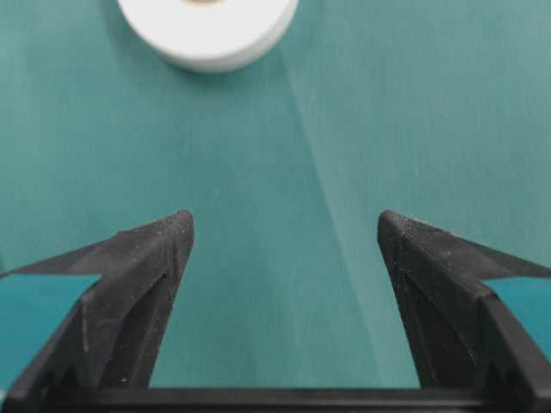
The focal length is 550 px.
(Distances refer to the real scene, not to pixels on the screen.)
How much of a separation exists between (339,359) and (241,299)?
46 millimetres

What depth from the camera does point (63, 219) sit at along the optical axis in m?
0.234

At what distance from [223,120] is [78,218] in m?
0.075

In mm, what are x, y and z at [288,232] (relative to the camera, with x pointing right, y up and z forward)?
(9, -12, 225)

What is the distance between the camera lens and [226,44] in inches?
8.47

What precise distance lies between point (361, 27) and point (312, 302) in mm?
116

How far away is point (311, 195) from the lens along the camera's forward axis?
0.226 meters

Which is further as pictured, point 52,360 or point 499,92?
point 499,92

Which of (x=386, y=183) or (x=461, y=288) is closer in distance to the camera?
(x=461, y=288)

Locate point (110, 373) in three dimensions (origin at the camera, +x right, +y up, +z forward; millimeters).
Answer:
(-35, -38, 121)

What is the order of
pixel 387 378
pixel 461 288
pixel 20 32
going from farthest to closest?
pixel 20 32 → pixel 387 378 → pixel 461 288

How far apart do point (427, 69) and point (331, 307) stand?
10.5 centimetres

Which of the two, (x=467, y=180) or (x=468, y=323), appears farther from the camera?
(x=467, y=180)

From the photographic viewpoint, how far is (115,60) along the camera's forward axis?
23.7 centimetres

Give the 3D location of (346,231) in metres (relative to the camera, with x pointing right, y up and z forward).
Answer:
(0.032, -0.012, 0.223)

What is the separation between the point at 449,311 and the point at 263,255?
11.8 cm

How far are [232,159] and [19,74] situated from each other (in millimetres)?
103

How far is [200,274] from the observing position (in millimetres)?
227

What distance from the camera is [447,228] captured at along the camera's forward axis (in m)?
0.220

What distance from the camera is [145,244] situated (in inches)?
4.96

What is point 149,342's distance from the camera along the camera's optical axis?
5.15 inches

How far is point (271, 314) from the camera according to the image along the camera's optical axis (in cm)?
22.4

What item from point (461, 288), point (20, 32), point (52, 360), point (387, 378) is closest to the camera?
point (52, 360)
